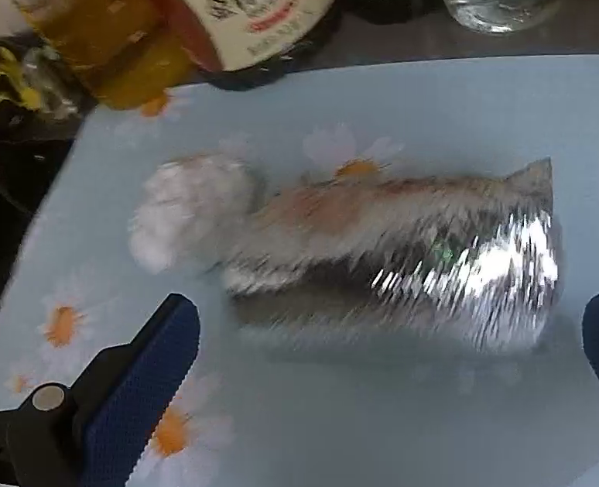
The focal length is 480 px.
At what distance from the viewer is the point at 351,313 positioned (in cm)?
11.0

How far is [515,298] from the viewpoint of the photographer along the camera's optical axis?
4.06 inches

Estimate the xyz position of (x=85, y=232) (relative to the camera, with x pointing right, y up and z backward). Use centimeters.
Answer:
(-13.3, 0.2, -27.4)

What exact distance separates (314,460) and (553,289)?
0.326 ft

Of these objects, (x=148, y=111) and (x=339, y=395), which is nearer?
(x=339, y=395)

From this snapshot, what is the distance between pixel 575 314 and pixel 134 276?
200 mm

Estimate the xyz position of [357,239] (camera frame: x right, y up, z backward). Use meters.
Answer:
(0.014, 0.001, -0.111)

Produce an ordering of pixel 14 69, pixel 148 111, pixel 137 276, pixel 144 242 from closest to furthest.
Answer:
pixel 144 242
pixel 137 276
pixel 148 111
pixel 14 69

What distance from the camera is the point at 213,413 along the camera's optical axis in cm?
18.0

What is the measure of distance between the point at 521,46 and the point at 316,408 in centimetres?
17.5

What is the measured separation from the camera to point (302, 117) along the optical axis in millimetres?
227

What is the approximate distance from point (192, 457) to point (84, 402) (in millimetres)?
113

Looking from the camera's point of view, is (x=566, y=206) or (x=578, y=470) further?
(x=566, y=206)

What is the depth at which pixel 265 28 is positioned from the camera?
22.0 centimetres

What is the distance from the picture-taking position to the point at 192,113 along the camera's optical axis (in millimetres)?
274

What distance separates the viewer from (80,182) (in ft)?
0.992

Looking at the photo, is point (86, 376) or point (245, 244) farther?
point (245, 244)

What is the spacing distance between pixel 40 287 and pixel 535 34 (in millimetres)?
316

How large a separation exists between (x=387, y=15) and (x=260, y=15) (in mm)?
67

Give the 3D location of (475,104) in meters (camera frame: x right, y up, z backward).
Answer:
(0.073, 0.057, -0.183)

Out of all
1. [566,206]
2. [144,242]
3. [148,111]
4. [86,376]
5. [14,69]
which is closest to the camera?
[86,376]

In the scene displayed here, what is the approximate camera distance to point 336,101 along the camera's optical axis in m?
0.222

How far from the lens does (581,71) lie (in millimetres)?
164
